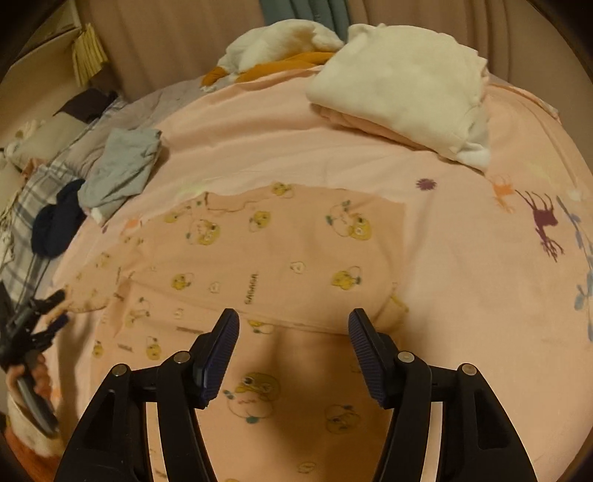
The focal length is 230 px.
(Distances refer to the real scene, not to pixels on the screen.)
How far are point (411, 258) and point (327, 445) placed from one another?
0.16 m

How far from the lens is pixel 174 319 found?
0.19m

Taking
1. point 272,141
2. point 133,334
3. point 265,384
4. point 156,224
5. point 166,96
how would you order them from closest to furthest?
1. point 265,384
2. point 133,334
3. point 156,224
4. point 272,141
5. point 166,96

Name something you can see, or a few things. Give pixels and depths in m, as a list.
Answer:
- pink bedsheet (463, 267): 0.160 m
- grey garment (122, 167): 0.392 m

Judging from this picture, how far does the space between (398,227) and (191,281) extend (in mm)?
210

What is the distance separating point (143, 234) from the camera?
29.6cm

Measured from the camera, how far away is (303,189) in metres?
0.26

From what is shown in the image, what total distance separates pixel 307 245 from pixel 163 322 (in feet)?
0.53

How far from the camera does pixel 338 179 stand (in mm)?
259

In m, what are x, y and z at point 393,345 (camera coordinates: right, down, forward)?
(0.040, 0.037, 0.082)

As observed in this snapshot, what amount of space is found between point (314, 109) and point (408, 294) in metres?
0.32

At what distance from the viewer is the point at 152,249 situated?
0.27m

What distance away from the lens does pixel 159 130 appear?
42.0cm

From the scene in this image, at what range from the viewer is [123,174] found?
386 mm

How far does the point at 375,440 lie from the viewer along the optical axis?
105mm

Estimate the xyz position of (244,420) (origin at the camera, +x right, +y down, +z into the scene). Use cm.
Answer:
(-3.8, 12.3, 13.2)

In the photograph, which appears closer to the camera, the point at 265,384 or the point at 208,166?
the point at 265,384

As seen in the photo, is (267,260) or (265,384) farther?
(267,260)
